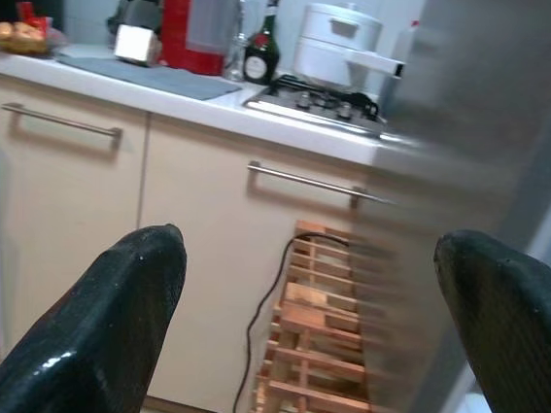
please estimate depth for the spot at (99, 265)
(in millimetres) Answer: It's roughly 72mm from the lens.
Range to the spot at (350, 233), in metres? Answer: Close to 0.685m.
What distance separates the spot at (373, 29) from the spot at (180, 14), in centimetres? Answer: My estimate is 44.6cm.
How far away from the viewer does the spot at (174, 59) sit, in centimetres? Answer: About 94.7cm from the camera.
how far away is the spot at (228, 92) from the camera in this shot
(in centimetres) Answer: About 79.6cm.
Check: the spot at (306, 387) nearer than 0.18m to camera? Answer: no
